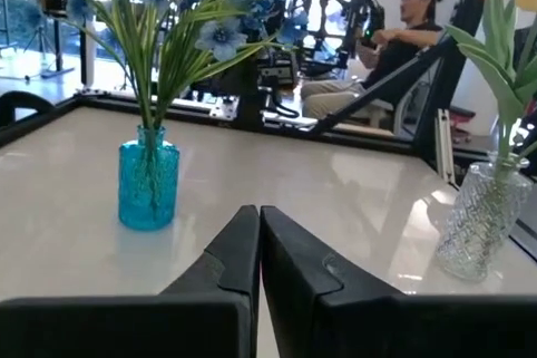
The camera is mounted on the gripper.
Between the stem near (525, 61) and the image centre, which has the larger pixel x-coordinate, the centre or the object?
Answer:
The object.
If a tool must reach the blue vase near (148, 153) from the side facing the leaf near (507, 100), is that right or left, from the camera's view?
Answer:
Right.
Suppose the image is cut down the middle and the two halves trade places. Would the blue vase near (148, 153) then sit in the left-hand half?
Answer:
No.
